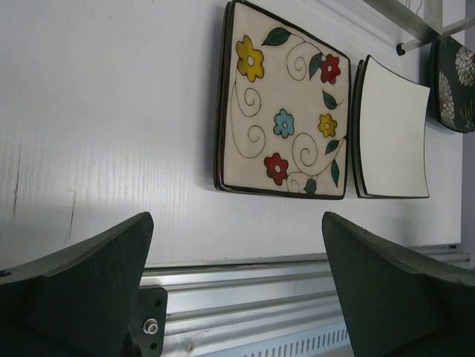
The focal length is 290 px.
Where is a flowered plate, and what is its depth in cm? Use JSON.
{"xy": [283, 120], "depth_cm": 35.7}
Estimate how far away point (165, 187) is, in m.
0.297
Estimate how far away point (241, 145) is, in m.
0.320
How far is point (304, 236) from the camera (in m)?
0.409
